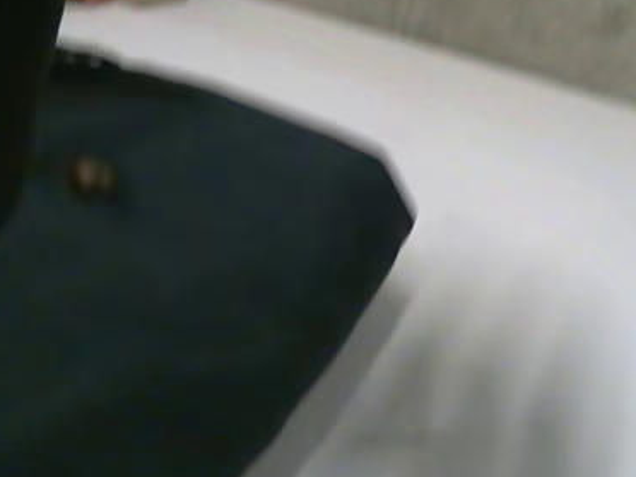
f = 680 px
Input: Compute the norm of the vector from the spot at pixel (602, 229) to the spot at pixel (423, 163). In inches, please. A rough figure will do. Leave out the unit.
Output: 5
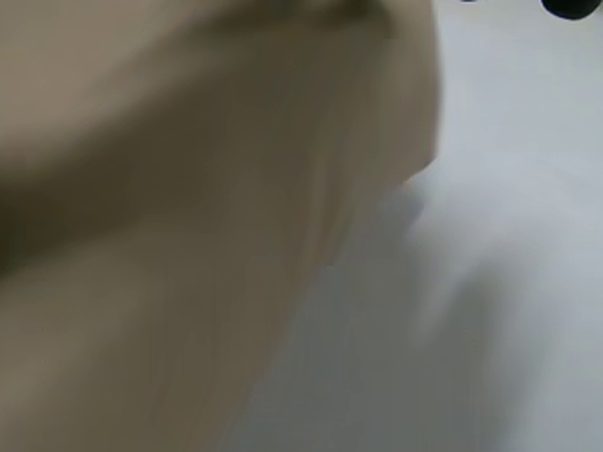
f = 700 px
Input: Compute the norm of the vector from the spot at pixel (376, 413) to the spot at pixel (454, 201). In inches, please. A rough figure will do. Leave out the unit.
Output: 5
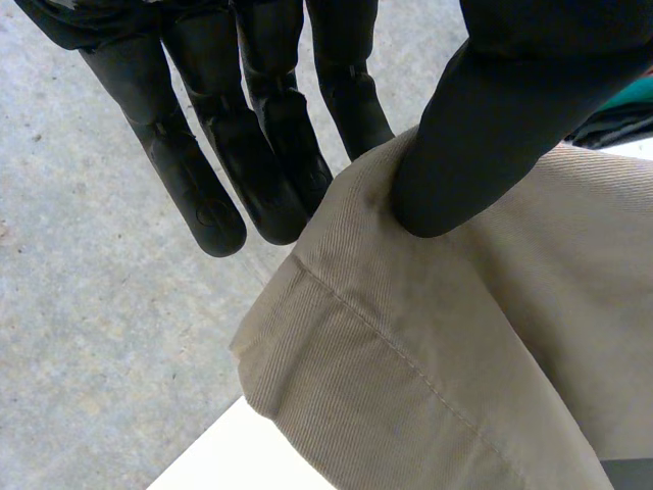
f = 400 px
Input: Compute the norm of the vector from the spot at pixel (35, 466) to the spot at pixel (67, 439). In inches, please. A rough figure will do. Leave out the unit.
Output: 2
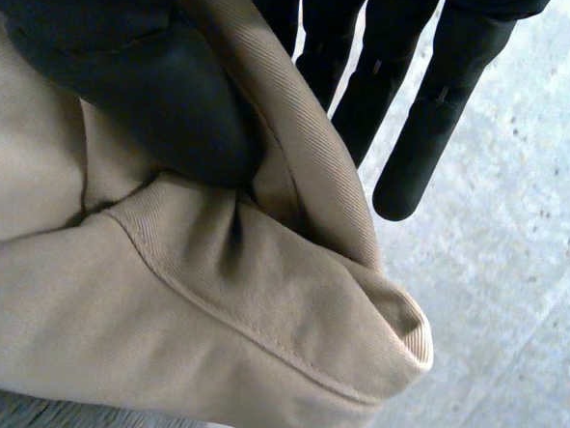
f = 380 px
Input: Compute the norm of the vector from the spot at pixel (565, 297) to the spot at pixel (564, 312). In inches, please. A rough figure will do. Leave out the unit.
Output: 1
